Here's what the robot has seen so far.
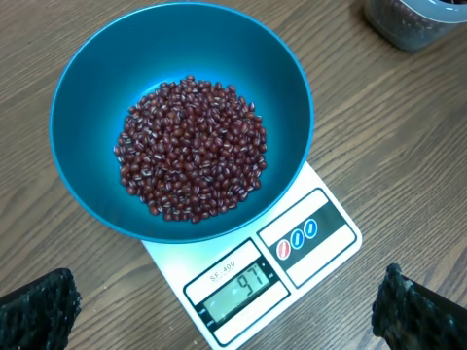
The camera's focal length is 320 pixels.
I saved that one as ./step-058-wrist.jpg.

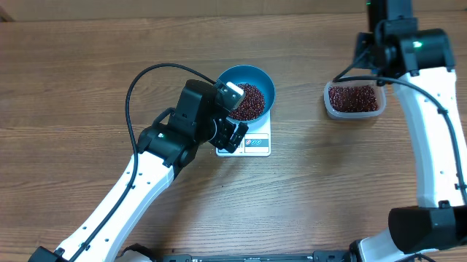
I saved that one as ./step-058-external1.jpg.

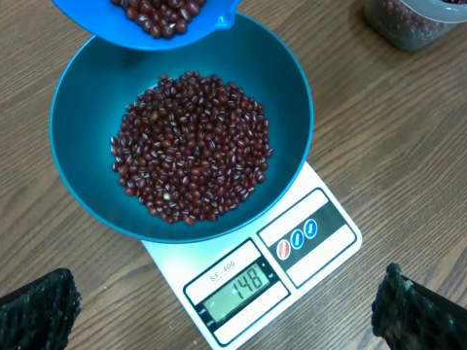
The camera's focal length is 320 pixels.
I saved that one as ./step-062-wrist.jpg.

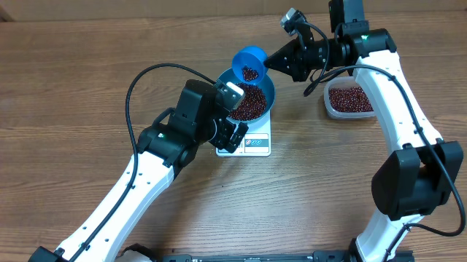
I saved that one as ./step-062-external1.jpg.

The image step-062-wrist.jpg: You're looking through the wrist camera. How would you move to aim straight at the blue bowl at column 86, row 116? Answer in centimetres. 10.6 left, 1.0 up
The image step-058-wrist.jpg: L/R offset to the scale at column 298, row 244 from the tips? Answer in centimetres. 5.6 right
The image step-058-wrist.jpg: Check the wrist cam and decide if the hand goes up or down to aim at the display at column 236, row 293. down
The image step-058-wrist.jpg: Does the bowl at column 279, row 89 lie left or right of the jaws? right
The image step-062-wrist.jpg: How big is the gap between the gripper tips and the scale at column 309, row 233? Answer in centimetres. 18.2
